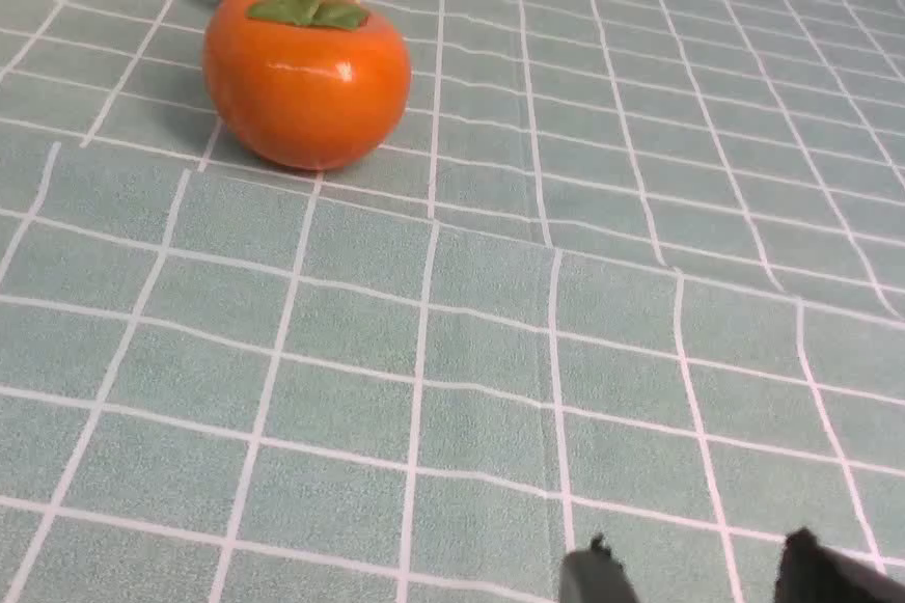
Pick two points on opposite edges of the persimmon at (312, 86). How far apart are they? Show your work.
Actual span ~ 8.0 cm
Edge pixels: (207, 86), (410, 86)
Span in the image = 410 - 207 = 203 px
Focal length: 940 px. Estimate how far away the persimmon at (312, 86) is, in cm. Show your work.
Depth = focal length * actual span / span in the image = 940 * 8.0 / 203 = 37.0 cm
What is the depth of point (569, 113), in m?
0.470
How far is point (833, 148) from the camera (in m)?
0.483
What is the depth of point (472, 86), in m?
0.476
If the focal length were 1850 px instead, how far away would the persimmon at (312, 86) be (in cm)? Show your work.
Depth = focal length * actual span / span in the image = 1850 * 8.0 / 203 = 72.9 cm
